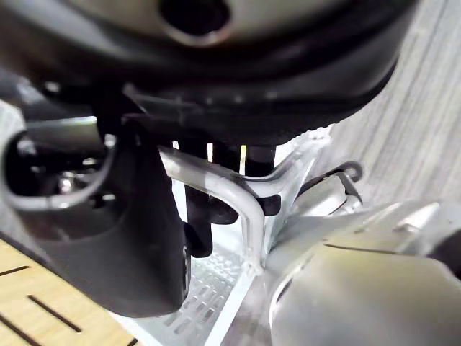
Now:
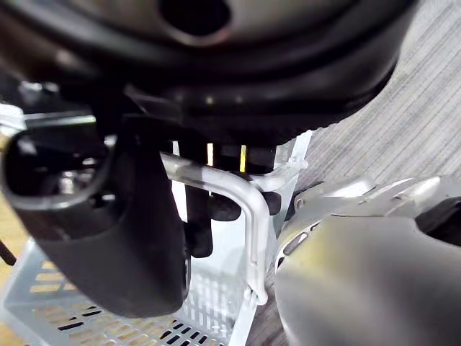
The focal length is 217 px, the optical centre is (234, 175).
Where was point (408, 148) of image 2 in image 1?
[338, 155]
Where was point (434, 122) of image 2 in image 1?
[356, 124]
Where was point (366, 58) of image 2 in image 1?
on the gripper
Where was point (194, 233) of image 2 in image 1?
on the gripper
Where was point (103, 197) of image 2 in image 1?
on the gripper
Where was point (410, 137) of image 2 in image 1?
[337, 144]
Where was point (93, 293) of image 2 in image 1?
on the gripper
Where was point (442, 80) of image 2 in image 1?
hidden
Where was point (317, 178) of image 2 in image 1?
hidden
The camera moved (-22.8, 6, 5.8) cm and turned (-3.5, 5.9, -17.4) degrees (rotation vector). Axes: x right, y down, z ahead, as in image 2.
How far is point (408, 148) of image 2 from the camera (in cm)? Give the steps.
Match in image 1: (338, 155)
Lens distortion: small
With the camera's turn undone = (338, 155) rotated by (3.5, -5.9, 17.4) degrees = (315, 170)
Shift in x = 315 − 408 = -93 px
Pixels from centre = 315 − 234 = 81 px
Depth = (focal length × move right − pixels from centre × move ahead) / shift = (217 × (-22.8) − 81 × 5.8) / (-93) = (-4947.6 − 469.8) / (-93) = -5417.4 / (-93) = 58.3 cm
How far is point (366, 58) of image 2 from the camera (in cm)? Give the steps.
Match in image 1: it moves with the camera, so can't triangulate
Estimated depth ≈ 5.0 cm
